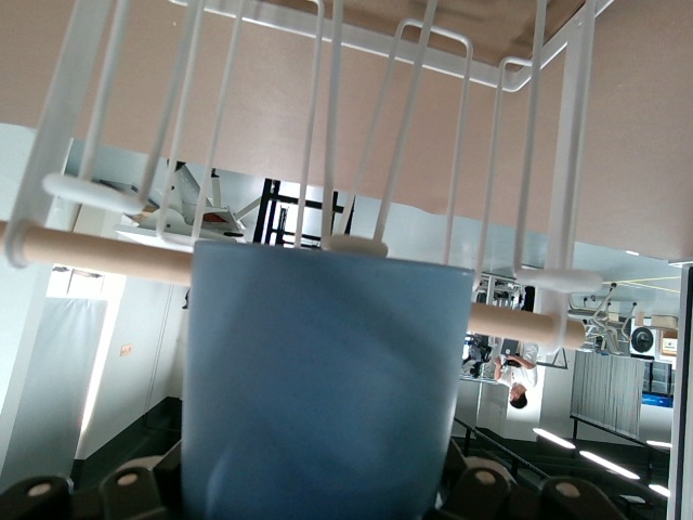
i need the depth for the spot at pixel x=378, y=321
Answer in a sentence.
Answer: The z-distance from the camera to the spot at pixel x=378, y=321 is 9.0 centimeters.
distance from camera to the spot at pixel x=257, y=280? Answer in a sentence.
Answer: The spot at pixel x=257, y=280 appears at a camera distance of 8.8 centimeters.
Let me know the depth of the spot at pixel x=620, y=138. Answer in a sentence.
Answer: Relative to the camera, the spot at pixel x=620, y=138 sits at a depth of 33.4 centimeters.
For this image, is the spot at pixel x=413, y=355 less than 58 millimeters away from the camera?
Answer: No.
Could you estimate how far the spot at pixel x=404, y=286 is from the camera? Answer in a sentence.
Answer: Measured from the camera, the spot at pixel x=404, y=286 is 9.1 centimeters away.
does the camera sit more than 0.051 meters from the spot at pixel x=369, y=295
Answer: Yes.
